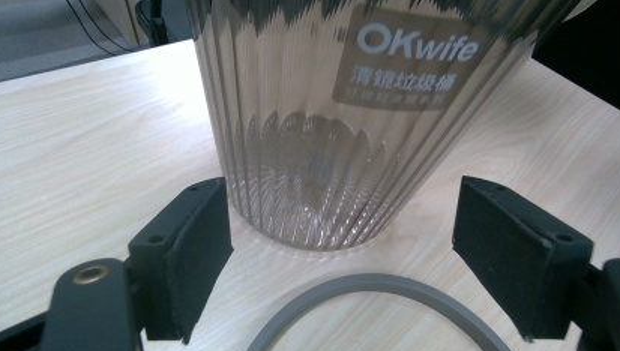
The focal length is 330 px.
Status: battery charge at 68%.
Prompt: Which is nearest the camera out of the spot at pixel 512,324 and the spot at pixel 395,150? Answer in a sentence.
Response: Between the spot at pixel 395,150 and the spot at pixel 512,324, the nearer to the camera turns out to be the spot at pixel 395,150.

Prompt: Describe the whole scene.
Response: A clear, ribbed plastic bin with an OKwife label stands on a light wood-grain surface between two black gripper fingers. A grey ring, only partly in view, lies on the surface in front of it. Some dark cables are visible in the top left corner.

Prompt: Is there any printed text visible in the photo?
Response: Yes, there is printed text on a label.

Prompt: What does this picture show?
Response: It shows a see-through ribbed bin on a pale wooden surface, with a gripper's black fingers on either side and part of a grey ring in front.

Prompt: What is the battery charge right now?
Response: The battery charge is 68%.

